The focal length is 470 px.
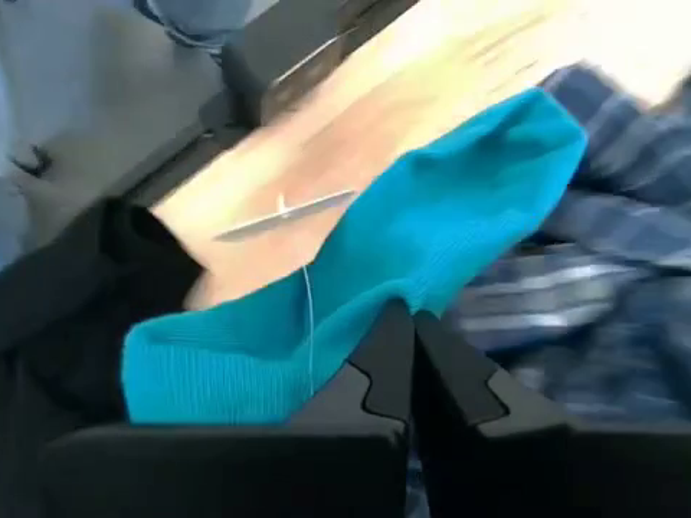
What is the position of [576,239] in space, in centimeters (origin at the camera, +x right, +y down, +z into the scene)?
(9.9, -0.8, 19.8)

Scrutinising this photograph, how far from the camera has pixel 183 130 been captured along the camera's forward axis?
0.742ft

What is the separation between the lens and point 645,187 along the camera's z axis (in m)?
0.21

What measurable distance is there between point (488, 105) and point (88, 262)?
0.21m

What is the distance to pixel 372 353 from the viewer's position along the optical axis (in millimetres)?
79

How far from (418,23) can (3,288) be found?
0.23 metres

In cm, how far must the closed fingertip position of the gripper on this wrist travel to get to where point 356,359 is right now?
3.4

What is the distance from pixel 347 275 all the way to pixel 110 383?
13.0 centimetres

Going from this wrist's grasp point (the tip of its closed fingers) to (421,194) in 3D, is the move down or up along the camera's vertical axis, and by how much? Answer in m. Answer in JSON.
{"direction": "up", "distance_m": 0.037}

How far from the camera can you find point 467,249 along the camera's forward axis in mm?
114

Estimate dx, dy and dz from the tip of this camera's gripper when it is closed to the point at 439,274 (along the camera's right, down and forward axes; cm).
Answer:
(0.9, -1.5, 0.2)

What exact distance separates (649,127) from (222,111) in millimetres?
199

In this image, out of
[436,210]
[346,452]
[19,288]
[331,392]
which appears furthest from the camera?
[19,288]

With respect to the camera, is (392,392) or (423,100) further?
(423,100)

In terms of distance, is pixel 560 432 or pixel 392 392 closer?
pixel 560 432

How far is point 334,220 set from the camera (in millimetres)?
240

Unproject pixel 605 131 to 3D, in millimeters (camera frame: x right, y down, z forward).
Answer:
(118, -58, 209)

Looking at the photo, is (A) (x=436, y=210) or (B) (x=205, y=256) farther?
(B) (x=205, y=256)

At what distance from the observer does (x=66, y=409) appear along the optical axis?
0.20 m

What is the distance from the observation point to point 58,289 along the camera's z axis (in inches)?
7.61

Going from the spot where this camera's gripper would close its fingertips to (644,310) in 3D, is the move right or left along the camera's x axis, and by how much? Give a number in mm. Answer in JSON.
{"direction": "right", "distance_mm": 104}

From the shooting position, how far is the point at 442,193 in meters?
0.13

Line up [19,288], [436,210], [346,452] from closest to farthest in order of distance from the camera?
[346,452]
[436,210]
[19,288]

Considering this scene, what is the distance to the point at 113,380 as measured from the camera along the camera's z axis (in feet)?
0.65

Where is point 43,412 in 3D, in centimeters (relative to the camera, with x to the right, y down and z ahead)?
(-12.4, 6.3, 19.4)

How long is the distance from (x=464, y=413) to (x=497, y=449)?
0.01 metres

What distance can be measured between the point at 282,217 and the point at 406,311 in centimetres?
14.4
